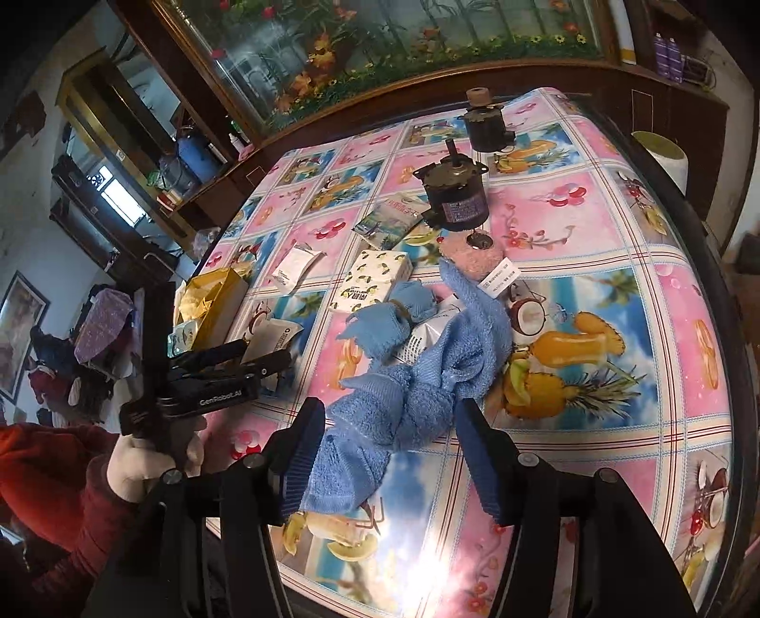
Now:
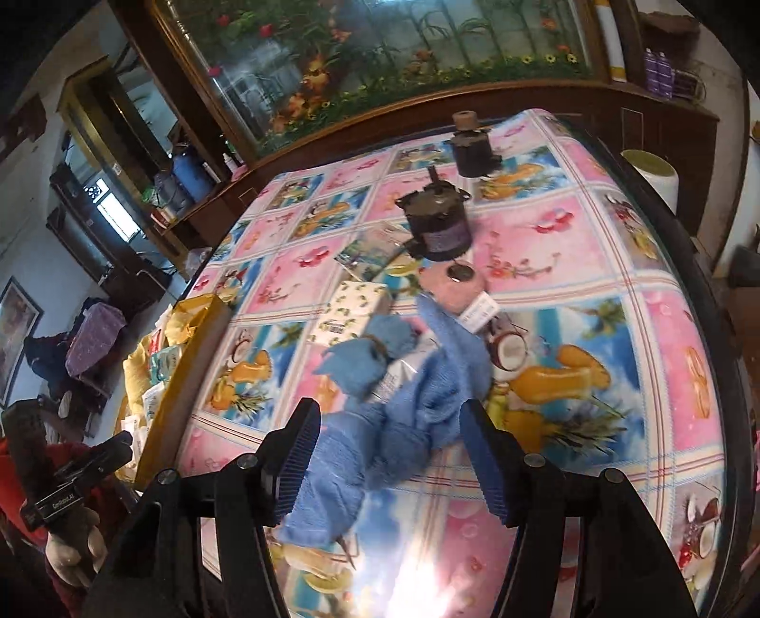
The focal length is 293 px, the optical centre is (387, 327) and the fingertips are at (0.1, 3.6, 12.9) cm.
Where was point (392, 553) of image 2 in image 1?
[416, 517]
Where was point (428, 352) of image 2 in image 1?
[451, 315]
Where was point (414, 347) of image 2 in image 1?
[437, 311]
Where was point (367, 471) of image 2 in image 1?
[397, 430]
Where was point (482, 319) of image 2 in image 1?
[503, 284]
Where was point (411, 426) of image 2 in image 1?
[437, 386]
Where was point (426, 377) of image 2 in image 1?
[450, 339]
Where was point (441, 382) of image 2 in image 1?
[465, 344]
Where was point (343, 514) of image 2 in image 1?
[368, 479]
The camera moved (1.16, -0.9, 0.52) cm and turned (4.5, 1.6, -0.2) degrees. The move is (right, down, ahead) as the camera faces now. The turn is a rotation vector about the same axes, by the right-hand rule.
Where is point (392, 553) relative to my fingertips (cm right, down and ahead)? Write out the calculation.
Match in image 1: (416, 517)
Lens distortion: too large to triangulate
Estimated depth ~ 14.9 cm
Right of the camera ~ 0.3 cm
Down from the camera ~ 14.7 cm
From the fingertips = (right, down, depth) - fingertips = (0.3, 14.7, 14.9) - (0.1, 3.6, 12.9) = (0.2, 11.1, 2.0) cm
Is that point where the fingertips would close? no
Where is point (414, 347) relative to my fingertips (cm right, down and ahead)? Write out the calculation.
Match in image 1: (437, 311)
Lens distortion: small
Corrected for the turn = (437, 311) rotated by (-4.5, -1.6, 0.2) degrees = (429, 334)
Disparity in x = 429 - 414 = 15 px
Pixels from centre = 429 - 387 = 42 px
Depth = (focal length * move right - pixels from centre * move ahead) / disparity = (293 * 1.16 - 42 * 0.52) / 15 = (339.88 - 21.84) / 15 = 318.04 / 15 = 21.2 cm
Right of the camera = (x - centre x) * depth / focal length = (414 - 387) * 21.2 / 293 = 2.0 cm
Down from the camera = (y - centre y) * depth / focal length = (347 - 327) * 21.2 / 293 = 1.4 cm
From the fingertips = (right, down, depth) - fingertips = (2.0, 1.4, 21.2) - (0.1, 3.6, 12.9) = (1.9, -2.2, 8.3) cm
Is that point where the fingertips would close? no
